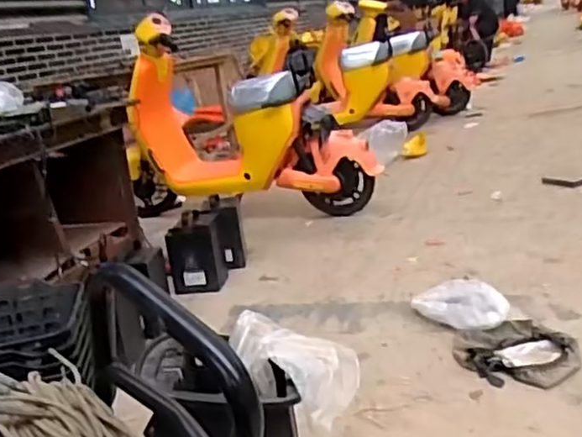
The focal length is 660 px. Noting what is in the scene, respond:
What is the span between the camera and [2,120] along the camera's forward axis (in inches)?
79.13

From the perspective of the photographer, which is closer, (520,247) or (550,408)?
(550,408)

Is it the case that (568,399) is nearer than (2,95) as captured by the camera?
Yes

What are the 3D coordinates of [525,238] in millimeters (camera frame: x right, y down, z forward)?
(903, 76, 2606)

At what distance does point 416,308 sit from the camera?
210.6cm

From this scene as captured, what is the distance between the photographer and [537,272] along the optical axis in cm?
231.8

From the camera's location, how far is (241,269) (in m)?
2.607

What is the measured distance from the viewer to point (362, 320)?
209.5cm

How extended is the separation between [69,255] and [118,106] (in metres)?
0.722

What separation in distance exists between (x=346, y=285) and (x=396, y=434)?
855mm

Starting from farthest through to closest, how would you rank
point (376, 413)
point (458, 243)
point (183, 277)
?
1. point (458, 243)
2. point (183, 277)
3. point (376, 413)

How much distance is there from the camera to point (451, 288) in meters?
2.079

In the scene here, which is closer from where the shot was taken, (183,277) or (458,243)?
(183,277)

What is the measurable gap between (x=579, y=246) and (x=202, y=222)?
4.537ft

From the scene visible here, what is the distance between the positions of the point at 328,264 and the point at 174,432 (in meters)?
2.092

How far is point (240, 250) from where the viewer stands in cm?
272.6

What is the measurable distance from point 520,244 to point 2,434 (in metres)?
2.333

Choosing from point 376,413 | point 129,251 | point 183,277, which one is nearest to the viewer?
point 376,413

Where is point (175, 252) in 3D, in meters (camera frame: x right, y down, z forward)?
(-0.423, 0.124, 2.395)

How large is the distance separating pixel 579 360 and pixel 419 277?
76.6cm

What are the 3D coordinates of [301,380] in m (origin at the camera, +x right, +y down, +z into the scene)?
(0.019, 0.281, 1.150)

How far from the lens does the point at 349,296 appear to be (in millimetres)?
2258

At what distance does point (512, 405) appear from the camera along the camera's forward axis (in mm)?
1578
